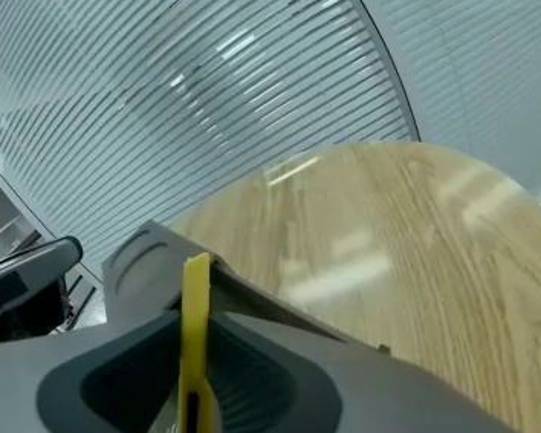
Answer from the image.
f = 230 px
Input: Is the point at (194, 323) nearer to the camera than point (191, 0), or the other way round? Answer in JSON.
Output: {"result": "point at (194, 323)"}
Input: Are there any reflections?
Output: Yes, bright light reflects off the shiny surfaces in several places.
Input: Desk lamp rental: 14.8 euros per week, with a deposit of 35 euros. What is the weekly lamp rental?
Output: The lamp rents for 14.8 euros per week.
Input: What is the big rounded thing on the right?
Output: a wooden tabletop
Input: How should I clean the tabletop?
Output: wipe gently with a soft, damp cloth
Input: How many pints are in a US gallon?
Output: There are 8 US pints in a US gallon.
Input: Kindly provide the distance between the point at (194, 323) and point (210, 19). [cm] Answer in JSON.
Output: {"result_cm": 51.6}
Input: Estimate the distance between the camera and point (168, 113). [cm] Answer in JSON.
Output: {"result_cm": 44.8}
